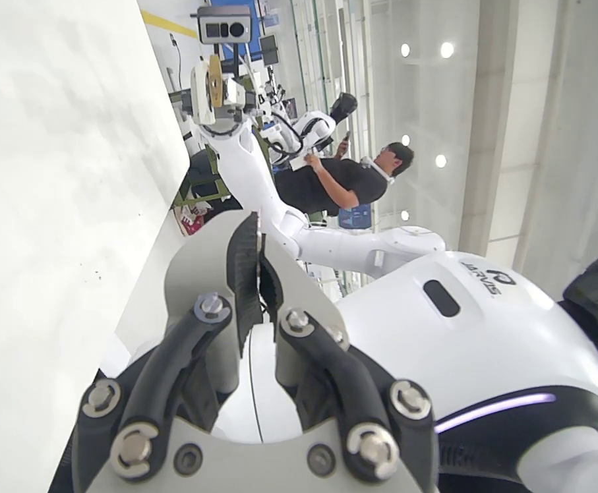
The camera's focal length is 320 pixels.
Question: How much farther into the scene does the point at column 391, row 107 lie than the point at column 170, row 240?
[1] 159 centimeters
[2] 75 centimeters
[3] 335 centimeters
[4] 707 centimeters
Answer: 3

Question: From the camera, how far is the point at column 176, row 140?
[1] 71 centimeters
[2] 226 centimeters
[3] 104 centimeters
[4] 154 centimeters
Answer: 1

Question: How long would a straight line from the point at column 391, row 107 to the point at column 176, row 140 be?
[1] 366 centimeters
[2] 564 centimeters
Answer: 2

